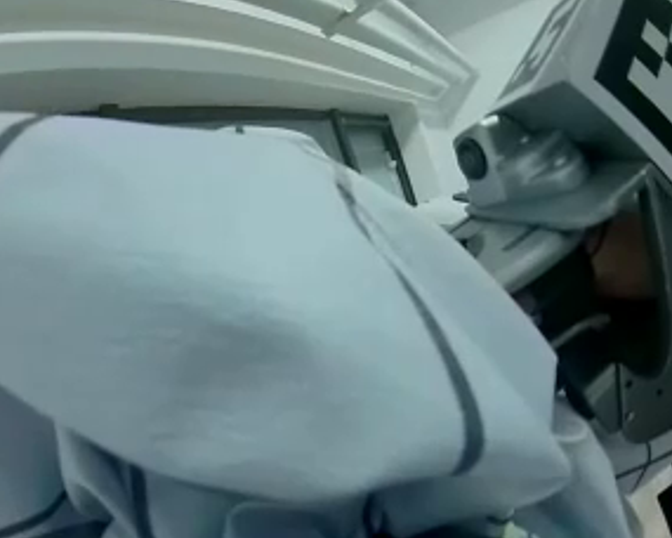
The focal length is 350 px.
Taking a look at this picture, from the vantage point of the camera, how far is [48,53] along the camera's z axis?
77.8cm

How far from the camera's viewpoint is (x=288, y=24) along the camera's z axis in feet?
5.25

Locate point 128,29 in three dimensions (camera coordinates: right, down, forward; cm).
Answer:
(-68.0, -89.2, 102.8)

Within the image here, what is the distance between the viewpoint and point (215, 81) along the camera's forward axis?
1.41 m

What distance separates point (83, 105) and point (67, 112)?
7.0cm

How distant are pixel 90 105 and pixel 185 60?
398 mm

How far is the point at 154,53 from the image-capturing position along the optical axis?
109.5 cm

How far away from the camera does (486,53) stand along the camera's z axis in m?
3.30

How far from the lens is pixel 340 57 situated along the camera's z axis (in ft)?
7.00

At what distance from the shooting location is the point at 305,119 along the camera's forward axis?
228.8 cm

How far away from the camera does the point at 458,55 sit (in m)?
2.89

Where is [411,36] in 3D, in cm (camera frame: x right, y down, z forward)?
(53.9, -150.3, 220.5)

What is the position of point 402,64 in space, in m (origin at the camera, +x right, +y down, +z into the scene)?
(0.564, -1.597, 2.726)

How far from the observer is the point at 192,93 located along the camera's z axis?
4.645ft
